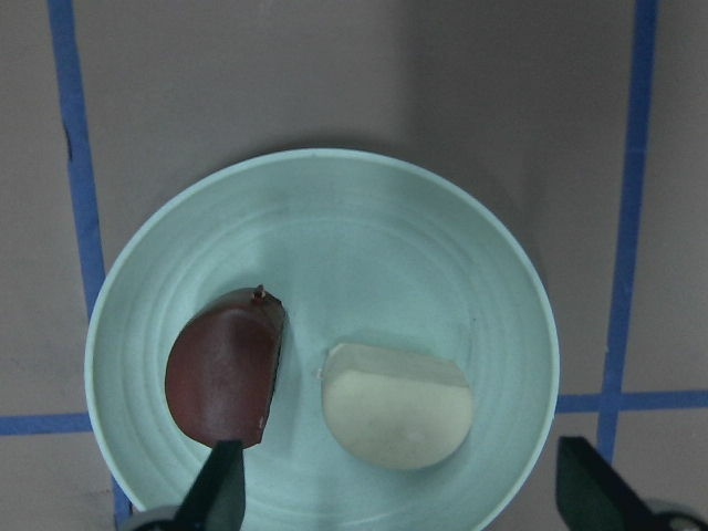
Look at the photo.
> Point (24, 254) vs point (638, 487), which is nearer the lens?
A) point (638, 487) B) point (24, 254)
B) point (24, 254)
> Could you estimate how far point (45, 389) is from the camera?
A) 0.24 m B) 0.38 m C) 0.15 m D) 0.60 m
A) 0.24 m
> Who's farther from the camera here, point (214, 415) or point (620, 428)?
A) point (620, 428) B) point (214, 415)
A) point (620, 428)
